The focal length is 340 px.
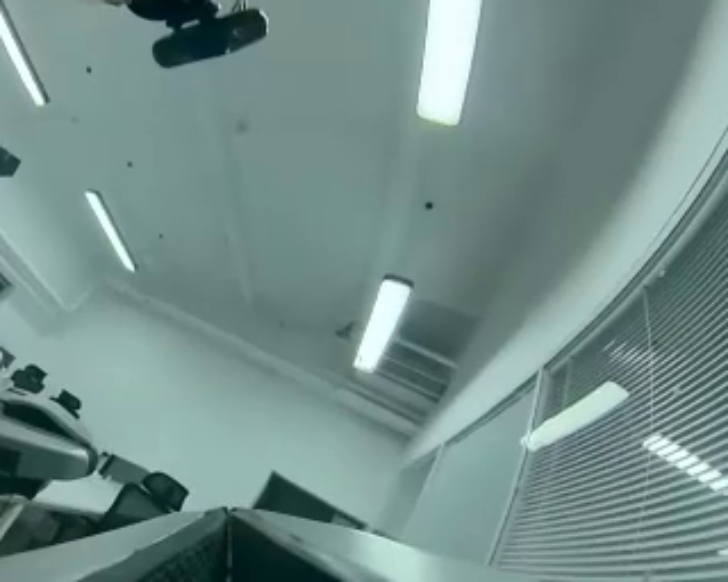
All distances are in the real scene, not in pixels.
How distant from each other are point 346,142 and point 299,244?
1241 millimetres

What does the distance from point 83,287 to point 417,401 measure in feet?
17.238

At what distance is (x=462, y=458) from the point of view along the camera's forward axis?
2.152 m

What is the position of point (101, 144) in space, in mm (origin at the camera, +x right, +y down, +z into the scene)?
(-2855, -1882, 3138)

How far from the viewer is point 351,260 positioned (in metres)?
3.682

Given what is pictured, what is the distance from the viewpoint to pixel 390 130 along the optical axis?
273.4 centimetres

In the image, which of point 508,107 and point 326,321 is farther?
point 326,321

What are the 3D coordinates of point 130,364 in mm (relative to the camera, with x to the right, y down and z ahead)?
(-3119, 958, 3853)

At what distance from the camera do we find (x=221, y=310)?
15.228 feet

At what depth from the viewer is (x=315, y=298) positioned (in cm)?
420.3

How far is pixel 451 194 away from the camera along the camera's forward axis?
2.998m

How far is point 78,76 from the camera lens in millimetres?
2546

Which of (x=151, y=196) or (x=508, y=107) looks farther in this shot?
(x=151, y=196)

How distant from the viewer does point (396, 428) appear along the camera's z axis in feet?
13.297

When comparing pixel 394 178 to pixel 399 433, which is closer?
pixel 394 178

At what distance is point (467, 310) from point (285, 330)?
2.355 meters

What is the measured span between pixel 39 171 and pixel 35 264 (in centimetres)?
138.9

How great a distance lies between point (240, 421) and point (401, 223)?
2907 millimetres

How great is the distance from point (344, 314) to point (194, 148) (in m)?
2.515

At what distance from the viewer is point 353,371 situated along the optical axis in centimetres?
440.5

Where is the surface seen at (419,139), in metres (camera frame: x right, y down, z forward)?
(0.464, -1.153, 2.736)
